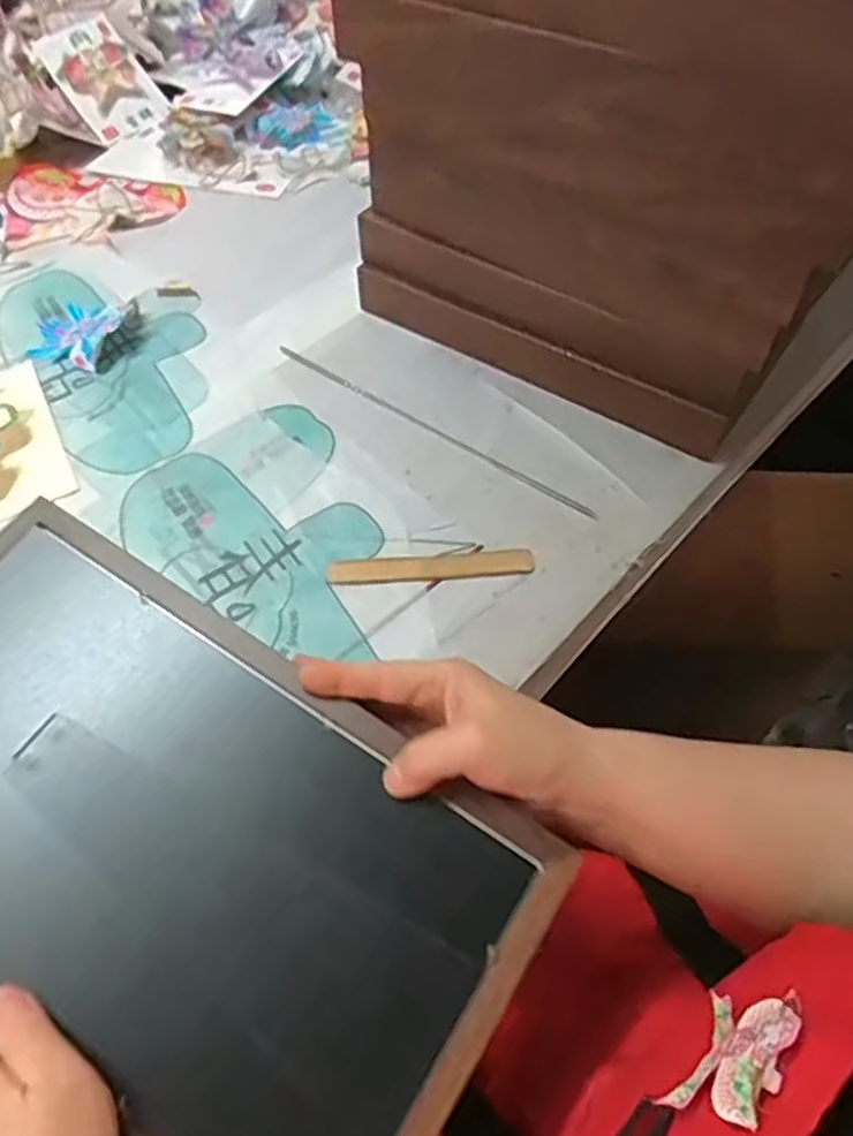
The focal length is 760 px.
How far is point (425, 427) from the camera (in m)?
0.618
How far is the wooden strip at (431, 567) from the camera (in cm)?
53.7
